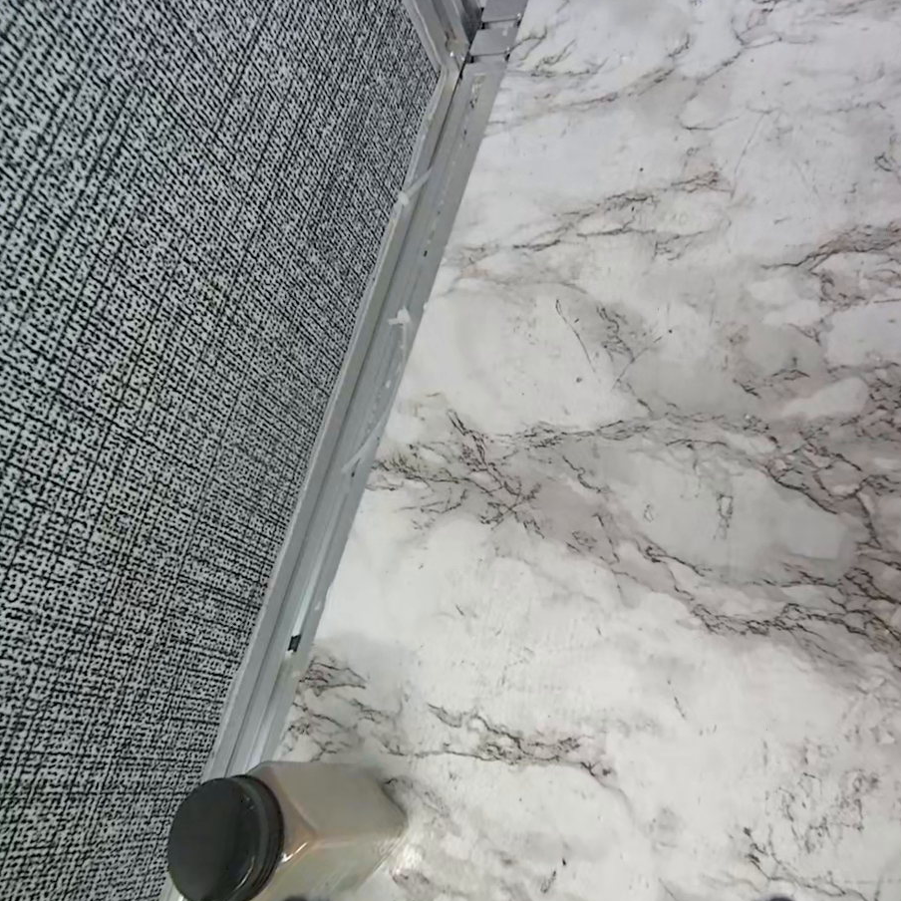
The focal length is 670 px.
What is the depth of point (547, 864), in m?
0.305
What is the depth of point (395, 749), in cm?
34.2
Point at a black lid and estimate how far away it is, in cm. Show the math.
Location: (224, 835)
Edge pixels: (168, 841), (281, 841)
Size in the image = 281 - 168 = 113 px
Actual size ~ 4.2 cm
Distance = focal length * actual size / size in the image = 670 * 4.2 / 113 = 24.9 cm
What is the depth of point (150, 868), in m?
0.394
